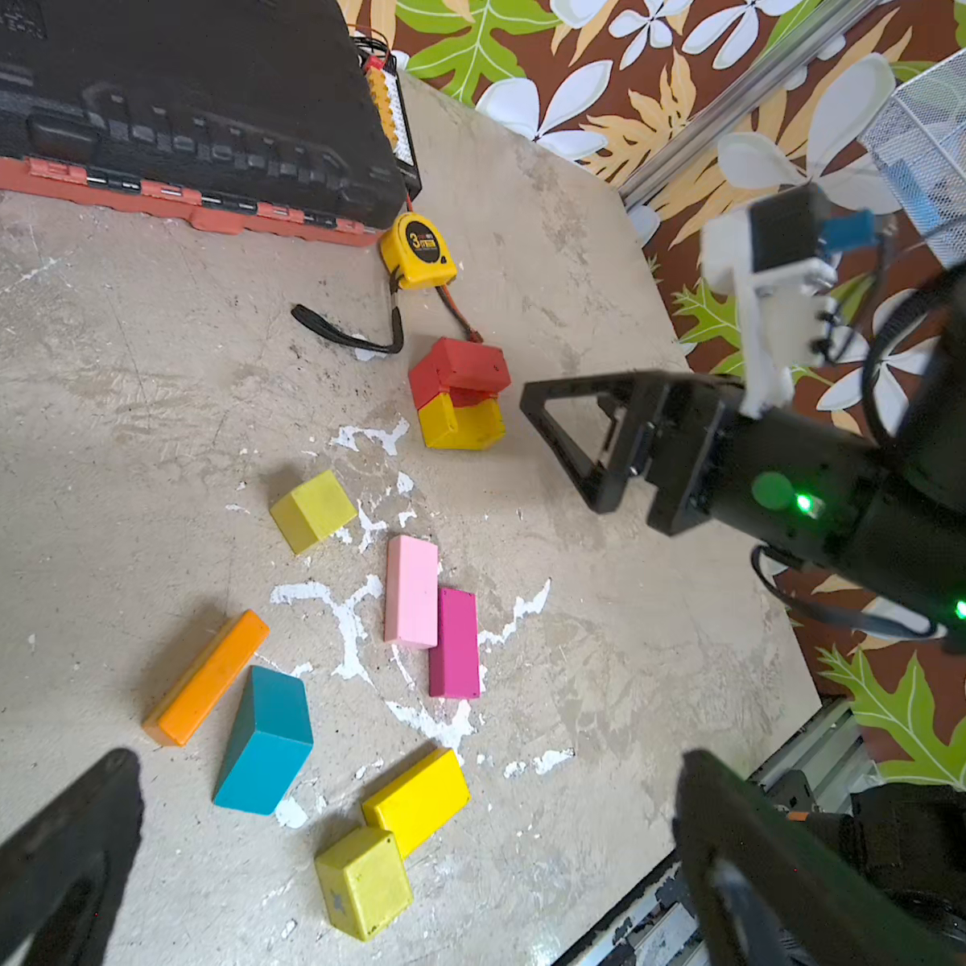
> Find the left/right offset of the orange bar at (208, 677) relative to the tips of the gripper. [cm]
8cm left
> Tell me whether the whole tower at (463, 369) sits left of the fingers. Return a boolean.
false
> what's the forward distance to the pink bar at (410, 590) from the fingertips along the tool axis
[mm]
203mm
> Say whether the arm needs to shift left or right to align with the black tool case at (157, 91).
left
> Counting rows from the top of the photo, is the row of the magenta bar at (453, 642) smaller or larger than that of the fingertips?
smaller
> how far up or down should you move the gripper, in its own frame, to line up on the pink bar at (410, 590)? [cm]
12cm down
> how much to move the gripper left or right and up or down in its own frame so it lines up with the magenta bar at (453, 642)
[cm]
3cm right, 15cm down
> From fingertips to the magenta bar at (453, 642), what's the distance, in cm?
25cm
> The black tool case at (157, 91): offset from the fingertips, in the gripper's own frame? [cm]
13cm left, 13cm up, 28cm forward
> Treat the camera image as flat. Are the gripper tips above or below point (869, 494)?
below
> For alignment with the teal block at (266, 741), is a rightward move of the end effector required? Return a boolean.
false
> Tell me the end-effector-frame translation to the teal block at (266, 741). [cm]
6cm left, 12cm down, 10cm forward
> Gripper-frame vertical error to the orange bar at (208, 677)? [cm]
9cm down
